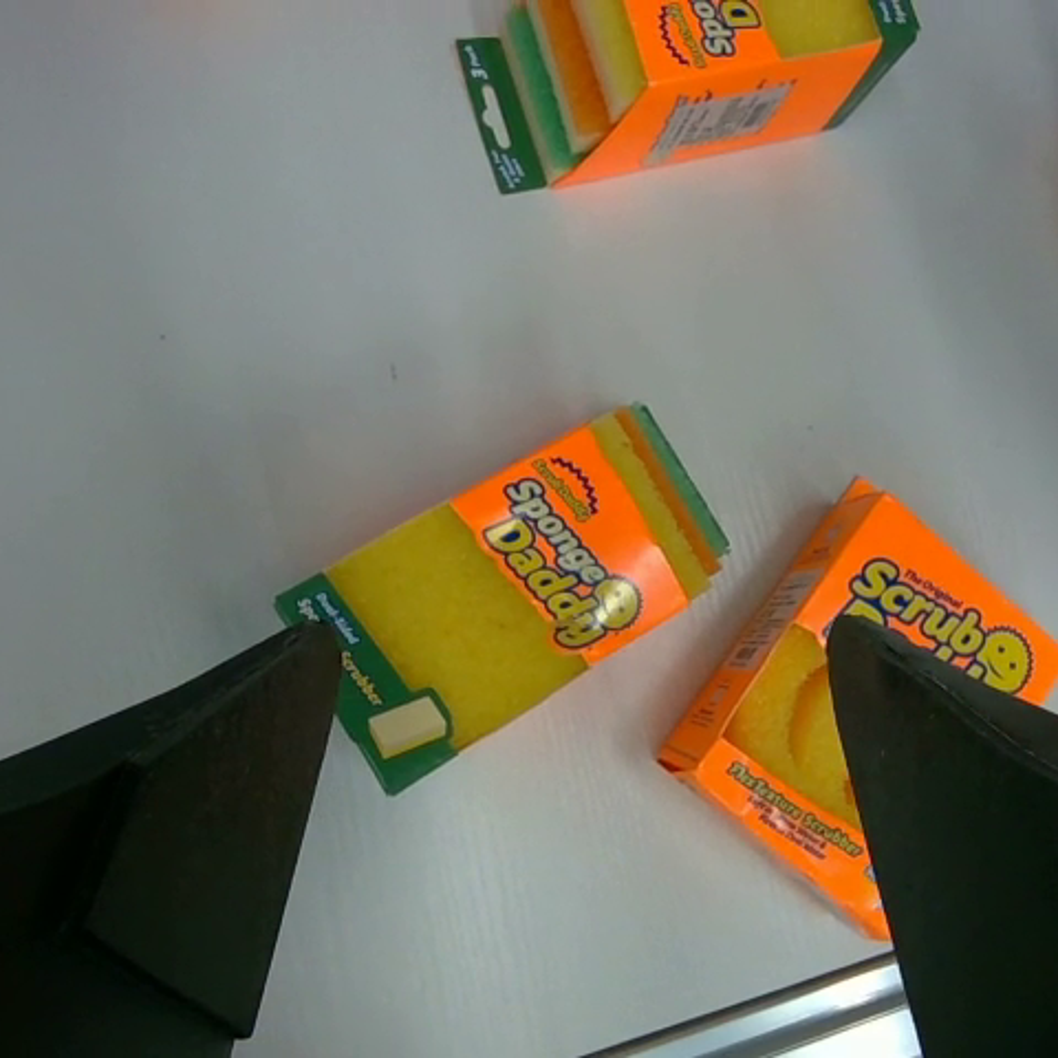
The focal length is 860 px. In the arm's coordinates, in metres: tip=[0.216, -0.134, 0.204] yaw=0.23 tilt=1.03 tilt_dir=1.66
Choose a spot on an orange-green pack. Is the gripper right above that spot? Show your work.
Orange-green pack: at (684, 78)
Going straight down, the gripper lands at: (501, 649)
Gap right in the image ≈ 0.063 m
Gap up in the image ≈ 0.199 m
Image right, in the arm's axes = (cos(yaw), sin(yaw)) = (cos(0.23), sin(0.23)) = (0.974, 0.228)
Image up, in the arm's axes = (-sin(yaw), cos(yaw)) = (-0.228, 0.974)
Move = gap right · image right + gap up · image up = 0.063 · (0.974, 0.228) + 0.199 · (-0.228, 0.974) = (0.016, 0.208) m
Target = tip + move = (0.216, -0.134) + (0.016, 0.208) = (0.232, 0.074) m
Length of the move = √(0.016² + 0.208²) = 0.209 m
Lined up (within 0.02 m)? 0.209 ≥ 0.02, so no
